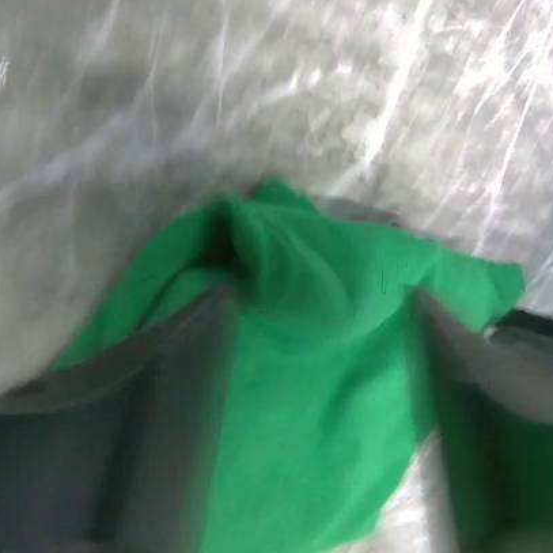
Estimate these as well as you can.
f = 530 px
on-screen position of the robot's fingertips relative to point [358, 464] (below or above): Above.
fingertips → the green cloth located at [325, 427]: 109mm.
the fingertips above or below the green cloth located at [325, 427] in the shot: Above.
